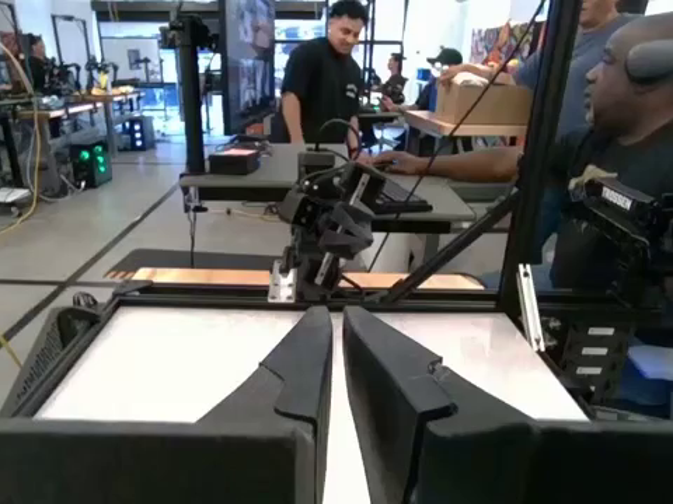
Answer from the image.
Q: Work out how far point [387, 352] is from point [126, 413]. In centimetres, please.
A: 60.7
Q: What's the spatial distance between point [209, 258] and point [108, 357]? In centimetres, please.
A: 231.6
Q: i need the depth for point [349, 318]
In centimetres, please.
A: 10.0
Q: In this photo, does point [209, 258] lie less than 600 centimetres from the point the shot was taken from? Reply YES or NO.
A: YES
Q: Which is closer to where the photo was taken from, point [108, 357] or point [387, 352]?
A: point [387, 352]
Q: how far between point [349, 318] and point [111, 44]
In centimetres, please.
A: 562.9
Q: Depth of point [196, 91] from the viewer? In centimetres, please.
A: 112.8
